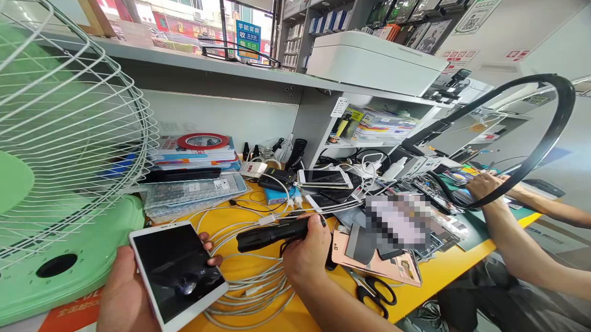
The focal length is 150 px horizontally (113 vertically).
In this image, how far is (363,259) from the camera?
0.904 ft

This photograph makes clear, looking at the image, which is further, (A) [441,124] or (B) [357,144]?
(A) [441,124]

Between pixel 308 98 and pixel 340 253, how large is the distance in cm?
49.4

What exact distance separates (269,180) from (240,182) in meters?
0.082

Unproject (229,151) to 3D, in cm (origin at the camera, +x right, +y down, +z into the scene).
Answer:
(-18.0, -5.2, 41.6)

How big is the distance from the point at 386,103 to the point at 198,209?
655 mm

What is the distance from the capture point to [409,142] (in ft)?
1.903

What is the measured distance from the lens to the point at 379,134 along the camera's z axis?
0.436m

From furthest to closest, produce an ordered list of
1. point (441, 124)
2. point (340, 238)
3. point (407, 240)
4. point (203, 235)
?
point (441, 124) > point (407, 240) > point (340, 238) > point (203, 235)

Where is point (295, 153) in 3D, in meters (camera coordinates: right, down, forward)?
(0.001, -0.049, 0.443)

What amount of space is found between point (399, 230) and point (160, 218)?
20.92 inches

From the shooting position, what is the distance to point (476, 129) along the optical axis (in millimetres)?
746

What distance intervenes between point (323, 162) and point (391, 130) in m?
0.268

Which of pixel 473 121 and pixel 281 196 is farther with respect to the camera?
pixel 473 121

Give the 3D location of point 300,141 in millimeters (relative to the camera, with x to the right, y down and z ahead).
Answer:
(14, -89, 416)

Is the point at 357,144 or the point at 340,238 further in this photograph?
the point at 357,144

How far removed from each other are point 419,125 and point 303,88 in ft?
1.280

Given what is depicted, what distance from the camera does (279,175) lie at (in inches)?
15.84

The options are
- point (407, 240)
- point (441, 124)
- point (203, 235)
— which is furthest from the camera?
point (441, 124)

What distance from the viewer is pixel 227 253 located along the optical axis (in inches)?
10.53

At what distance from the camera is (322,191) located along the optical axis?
42.0 centimetres

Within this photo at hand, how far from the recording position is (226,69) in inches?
8.37

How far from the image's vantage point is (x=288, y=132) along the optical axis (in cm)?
53.0
